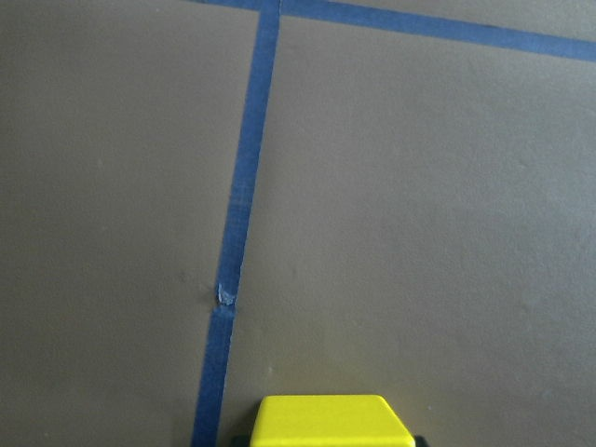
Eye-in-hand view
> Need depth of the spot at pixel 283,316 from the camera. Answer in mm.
Its depth is about 180 millimetres.
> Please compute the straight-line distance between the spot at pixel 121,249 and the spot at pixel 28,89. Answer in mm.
~82 millimetres
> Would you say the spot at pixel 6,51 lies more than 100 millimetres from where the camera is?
yep
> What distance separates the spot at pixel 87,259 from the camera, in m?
The depth is 0.18 metres.
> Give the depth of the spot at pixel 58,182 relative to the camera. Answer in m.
Roughly 0.18 metres.
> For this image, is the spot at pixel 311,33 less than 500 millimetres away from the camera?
yep
